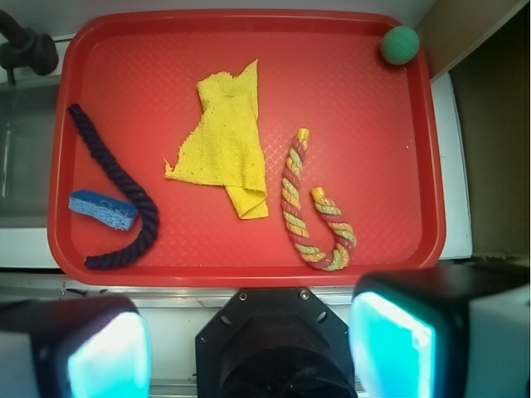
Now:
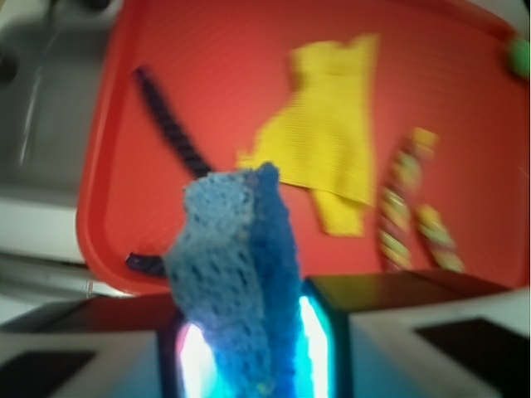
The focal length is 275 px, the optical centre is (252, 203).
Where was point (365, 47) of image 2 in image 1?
[254, 71]
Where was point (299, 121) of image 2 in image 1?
[208, 136]
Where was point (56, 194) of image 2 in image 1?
[33, 217]
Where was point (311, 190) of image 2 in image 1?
[225, 186]
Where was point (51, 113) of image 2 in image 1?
[23, 154]
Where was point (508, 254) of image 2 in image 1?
[397, 216]
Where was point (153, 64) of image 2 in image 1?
[94, 107]
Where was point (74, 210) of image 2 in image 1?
[46, 226]
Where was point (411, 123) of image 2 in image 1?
[297, 124]
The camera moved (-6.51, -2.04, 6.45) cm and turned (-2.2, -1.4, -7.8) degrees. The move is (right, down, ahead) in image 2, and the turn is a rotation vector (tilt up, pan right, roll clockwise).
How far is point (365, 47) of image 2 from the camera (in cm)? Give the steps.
In image 1: (254, 71)
Lens distortion: too large to triangulate
Depth by eye ≈ 22.1 cm
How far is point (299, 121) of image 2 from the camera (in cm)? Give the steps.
In image 1: (208, 136)
Lens distortion: small
With the camera's turn undone = (208, 136) rotated by (2.2, 1.4, 7.8) degrees = (225, 120)
Parallax in x = 225 − 299 = -74 px
Pixels from centre = 225 − 252 = -27 px
Depth = (focal length × move right − pixels from centre × move ahead) / parallax = (275 × (-6.51) − (-27) × 6.45) / (-74) = (-1790.25 − (-174.15)) / (-74) = -1616.1 / (-74) = 21.8 cm
